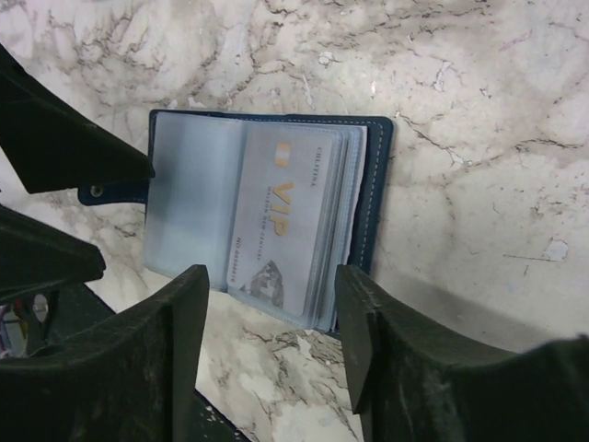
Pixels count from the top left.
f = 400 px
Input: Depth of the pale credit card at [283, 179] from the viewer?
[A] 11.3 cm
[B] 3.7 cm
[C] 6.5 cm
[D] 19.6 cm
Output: [D]
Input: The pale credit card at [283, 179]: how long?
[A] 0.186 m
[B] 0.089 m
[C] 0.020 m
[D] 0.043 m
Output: [B]
